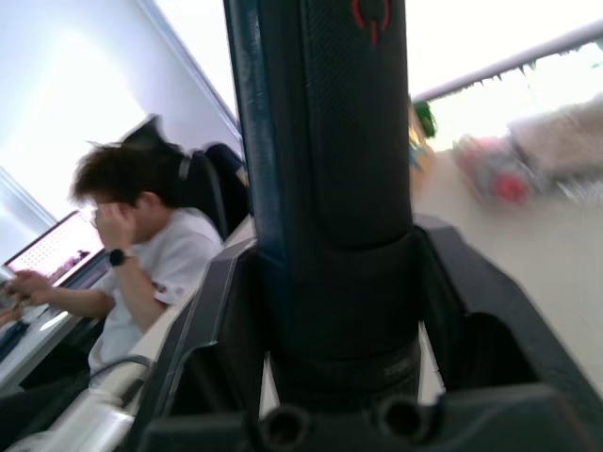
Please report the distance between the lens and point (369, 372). Its depth is about 3.1 inches.
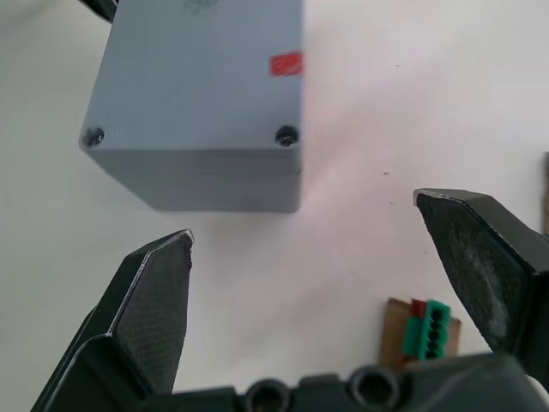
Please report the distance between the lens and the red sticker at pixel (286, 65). Its depth is about 3.9 inches.
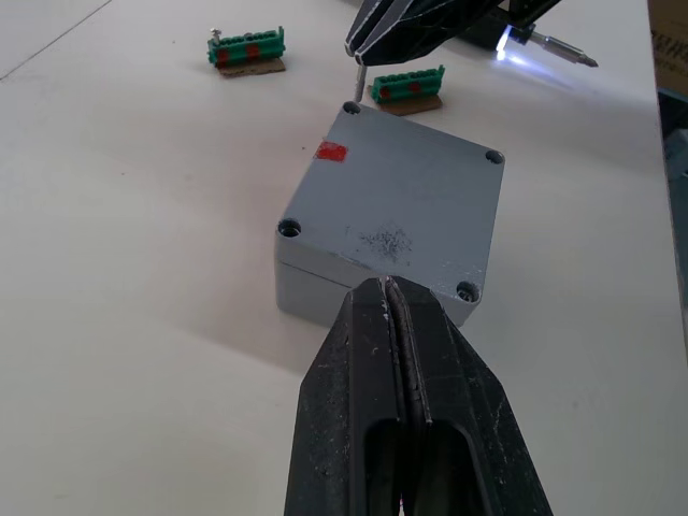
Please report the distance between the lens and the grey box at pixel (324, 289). Its depth is about 6.2 inches.
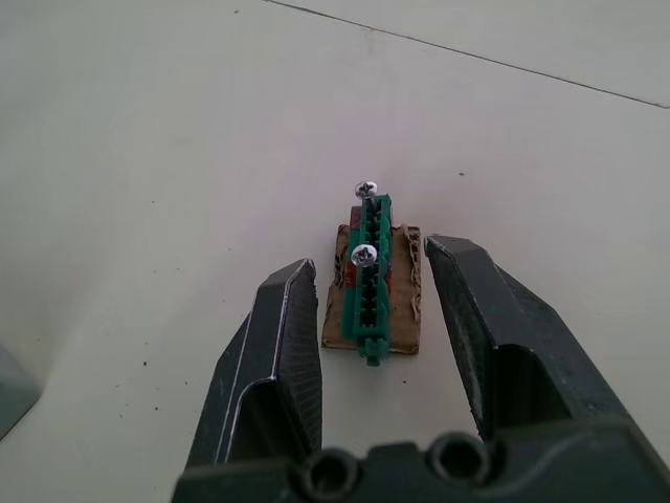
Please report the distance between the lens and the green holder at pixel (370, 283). Its depth is about 3.9 inches.
